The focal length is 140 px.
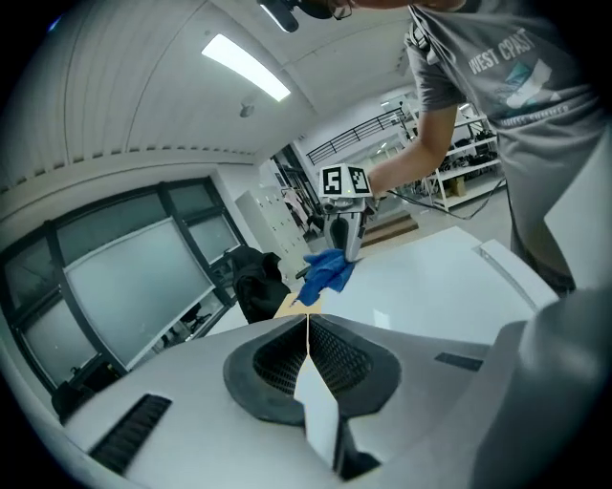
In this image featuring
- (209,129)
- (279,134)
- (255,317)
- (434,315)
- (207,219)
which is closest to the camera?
(434,315)

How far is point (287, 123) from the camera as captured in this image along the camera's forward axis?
2483 millimetres

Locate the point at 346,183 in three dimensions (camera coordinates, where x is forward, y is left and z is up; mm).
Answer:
(242, -71, 107)

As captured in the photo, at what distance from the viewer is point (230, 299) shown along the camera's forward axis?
212.5 centimetres

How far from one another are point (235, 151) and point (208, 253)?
7.109ft

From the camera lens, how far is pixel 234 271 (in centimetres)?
82.1

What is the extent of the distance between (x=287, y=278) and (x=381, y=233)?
1.980 metres

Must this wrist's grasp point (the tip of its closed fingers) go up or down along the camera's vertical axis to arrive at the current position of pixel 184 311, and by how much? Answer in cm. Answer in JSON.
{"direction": "down", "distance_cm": 86.5}

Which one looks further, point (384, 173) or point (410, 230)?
point (410, 230)

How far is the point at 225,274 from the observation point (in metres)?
2.171

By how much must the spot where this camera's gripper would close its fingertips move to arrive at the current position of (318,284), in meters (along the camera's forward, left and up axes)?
(0.156, -0.014, -0.024)

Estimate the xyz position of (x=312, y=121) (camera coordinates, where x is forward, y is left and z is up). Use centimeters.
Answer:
(241.3, -10.5, 246.7)

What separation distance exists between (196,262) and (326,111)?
11.659ft

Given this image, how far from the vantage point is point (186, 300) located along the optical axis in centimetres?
156.7

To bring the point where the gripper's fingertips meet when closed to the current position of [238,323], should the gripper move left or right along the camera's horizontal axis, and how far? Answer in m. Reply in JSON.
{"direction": "left", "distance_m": 0.876}

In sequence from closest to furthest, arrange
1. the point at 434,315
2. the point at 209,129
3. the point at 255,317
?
1. the point at 434,315
2. the point at 255,317
3. the point at 209,129

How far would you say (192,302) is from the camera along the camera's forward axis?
1.630 meters

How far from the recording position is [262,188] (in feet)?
8.173

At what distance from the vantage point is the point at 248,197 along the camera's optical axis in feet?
7.417

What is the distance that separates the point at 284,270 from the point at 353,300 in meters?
2.548

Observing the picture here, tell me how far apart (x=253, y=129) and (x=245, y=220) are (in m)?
1.724

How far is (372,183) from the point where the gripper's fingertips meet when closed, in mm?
297

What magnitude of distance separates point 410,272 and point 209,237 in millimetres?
2646

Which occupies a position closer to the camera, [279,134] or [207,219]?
[207,219]

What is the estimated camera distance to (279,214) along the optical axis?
271.7 cm

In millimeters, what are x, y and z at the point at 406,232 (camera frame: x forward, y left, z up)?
(2215, -1732, 187)

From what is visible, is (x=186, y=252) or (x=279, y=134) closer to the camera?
(x=186, y=252)
